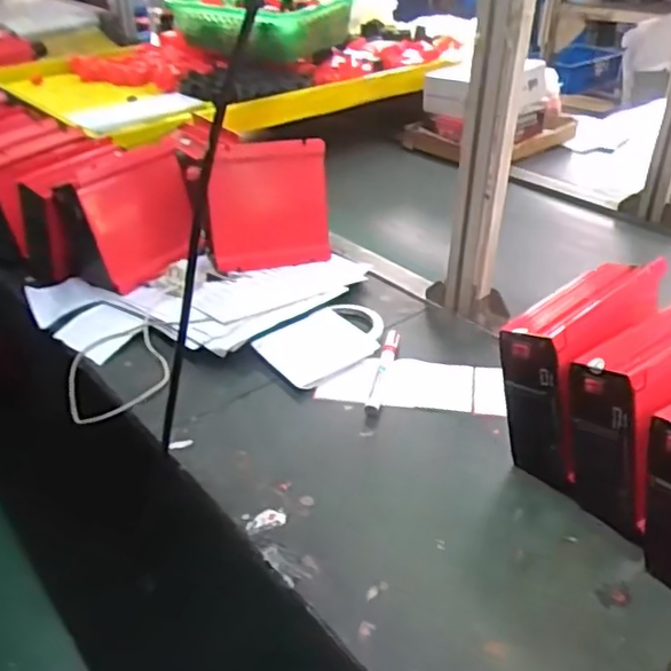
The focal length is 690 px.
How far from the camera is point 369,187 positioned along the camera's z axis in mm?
1486

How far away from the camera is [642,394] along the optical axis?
1.677 feet

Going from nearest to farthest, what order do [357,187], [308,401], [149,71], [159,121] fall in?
[308,401] < [159,121] < [149,71] < [357,187]

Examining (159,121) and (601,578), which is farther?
(159,121)

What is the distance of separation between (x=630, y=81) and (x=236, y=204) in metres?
2.003

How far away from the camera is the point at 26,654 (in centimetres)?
118.1

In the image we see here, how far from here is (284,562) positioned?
1.842ft

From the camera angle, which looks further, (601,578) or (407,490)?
(407,490)

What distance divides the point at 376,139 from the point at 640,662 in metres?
1.146

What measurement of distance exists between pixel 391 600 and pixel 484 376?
0.304 metres

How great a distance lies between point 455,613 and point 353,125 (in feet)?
3.508

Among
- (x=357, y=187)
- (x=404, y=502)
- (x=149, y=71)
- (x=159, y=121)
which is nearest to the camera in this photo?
(x=404, y=502)

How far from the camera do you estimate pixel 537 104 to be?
1.354 meters

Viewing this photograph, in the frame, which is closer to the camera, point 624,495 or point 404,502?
point 624,495

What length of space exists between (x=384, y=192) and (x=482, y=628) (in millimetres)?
1127

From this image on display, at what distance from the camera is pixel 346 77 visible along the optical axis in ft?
4.220

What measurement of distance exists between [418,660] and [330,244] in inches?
24.20

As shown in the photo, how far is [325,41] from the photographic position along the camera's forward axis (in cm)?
130.7

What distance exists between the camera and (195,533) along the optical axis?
1349 mm

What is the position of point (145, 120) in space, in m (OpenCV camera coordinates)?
(-0.297, -0.337, 1.088)

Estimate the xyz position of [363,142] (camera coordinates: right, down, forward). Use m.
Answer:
(0.058, -0.396, 1.424)

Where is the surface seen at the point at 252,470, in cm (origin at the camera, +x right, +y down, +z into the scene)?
(-7.6, 12.3, 63.4)

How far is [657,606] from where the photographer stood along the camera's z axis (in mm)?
522
